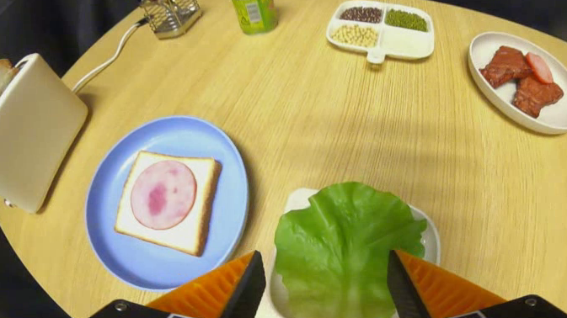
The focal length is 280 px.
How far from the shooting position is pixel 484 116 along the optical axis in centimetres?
25.9

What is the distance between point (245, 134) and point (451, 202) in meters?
0.234

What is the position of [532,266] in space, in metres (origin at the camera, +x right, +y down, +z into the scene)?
(0.236, 0.129, 0.167)

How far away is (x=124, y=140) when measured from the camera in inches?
11.45

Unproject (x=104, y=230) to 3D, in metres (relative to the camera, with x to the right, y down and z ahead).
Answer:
(-0.206, 0.094, 0.256)

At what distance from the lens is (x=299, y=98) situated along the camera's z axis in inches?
12.76

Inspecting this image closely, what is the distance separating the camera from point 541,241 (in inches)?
6.91

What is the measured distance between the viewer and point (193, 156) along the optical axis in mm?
288

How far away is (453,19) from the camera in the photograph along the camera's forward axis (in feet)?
1.183

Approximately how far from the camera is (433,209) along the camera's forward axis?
8.87 inches

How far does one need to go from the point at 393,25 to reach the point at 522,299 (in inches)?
16.30

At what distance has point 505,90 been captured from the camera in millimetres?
263

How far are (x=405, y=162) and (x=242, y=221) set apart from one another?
0.168m

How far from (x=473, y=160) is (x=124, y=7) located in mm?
1206

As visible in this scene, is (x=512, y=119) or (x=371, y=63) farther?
(x=371, y=63)

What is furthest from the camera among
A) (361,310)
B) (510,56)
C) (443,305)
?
(510,56)

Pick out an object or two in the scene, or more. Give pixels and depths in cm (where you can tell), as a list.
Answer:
- counter [319, 111]: 30.9 cm
- small wire rack [168, 9]
- blue plate [117, 228]: 24.5 cm
- toaster [29, 130]
- leafy greens [343, 254]: 14.4 cm
